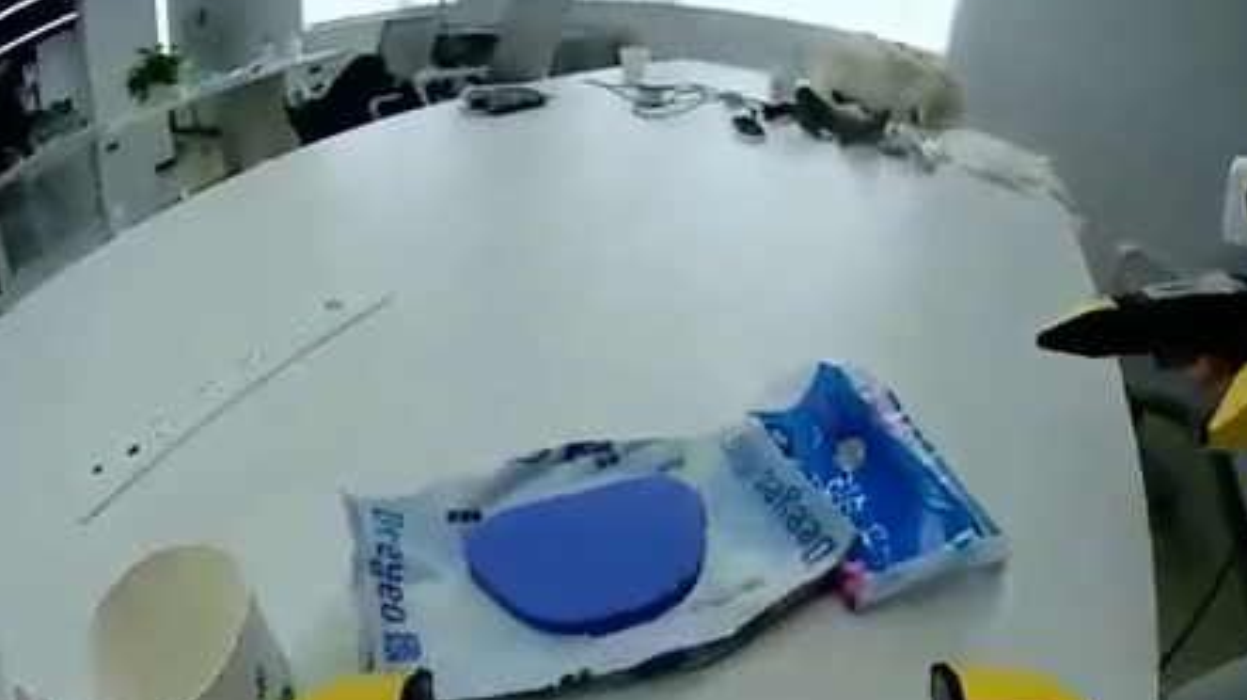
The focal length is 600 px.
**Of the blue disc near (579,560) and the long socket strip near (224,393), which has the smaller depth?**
the blue disc

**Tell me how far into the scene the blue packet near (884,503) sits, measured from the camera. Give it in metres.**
0.282 metres

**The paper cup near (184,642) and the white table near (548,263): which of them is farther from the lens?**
the white table

